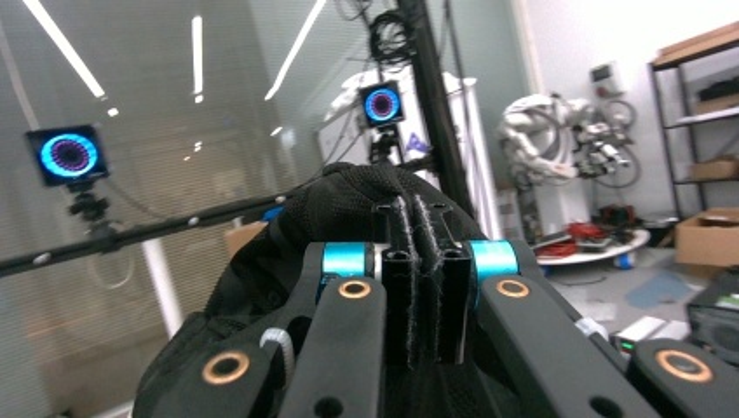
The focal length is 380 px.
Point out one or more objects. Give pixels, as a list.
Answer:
- cap [349,201]

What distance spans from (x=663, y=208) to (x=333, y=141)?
2.566 meters

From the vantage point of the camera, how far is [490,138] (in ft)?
10.429

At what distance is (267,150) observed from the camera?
93.90 inches

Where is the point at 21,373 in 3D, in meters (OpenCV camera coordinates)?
(-1.746, 0.831, 1.898)

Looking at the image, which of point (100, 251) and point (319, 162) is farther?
point (319, 162)

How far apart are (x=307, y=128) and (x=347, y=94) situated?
496 millimetres

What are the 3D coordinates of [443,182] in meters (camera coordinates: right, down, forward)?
(0.268, -0.095, 1.369)

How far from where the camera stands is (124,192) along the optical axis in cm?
206.0

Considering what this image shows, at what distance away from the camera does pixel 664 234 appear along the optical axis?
2666 millimetres

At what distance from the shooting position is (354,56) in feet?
8.627

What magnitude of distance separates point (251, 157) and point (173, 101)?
0.528m

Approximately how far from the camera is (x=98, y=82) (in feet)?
6.581

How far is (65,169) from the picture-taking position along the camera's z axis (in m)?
0.806

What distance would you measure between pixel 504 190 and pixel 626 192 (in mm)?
1055

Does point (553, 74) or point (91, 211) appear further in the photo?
point (553, 74)

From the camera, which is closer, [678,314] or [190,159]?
[678,314]

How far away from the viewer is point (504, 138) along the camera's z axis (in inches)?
109.25
